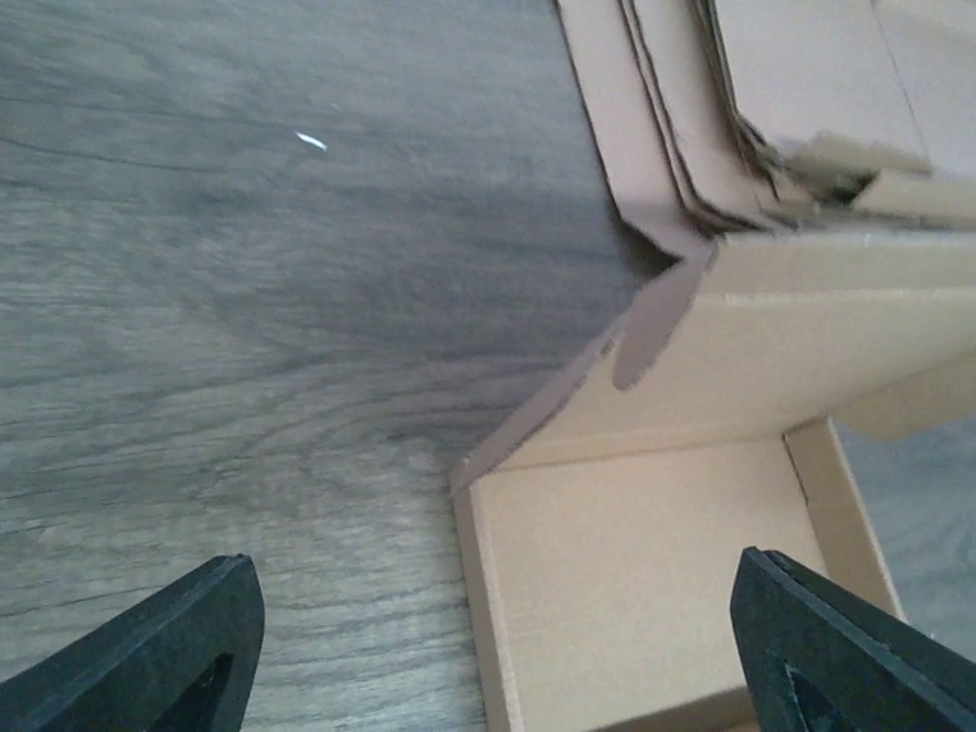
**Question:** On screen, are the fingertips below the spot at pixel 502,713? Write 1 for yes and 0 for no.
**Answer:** 0

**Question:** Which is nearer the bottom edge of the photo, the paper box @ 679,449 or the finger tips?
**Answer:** the finger tips

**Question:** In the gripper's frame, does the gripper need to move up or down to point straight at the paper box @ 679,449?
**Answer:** down

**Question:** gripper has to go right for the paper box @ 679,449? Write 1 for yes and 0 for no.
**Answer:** 1

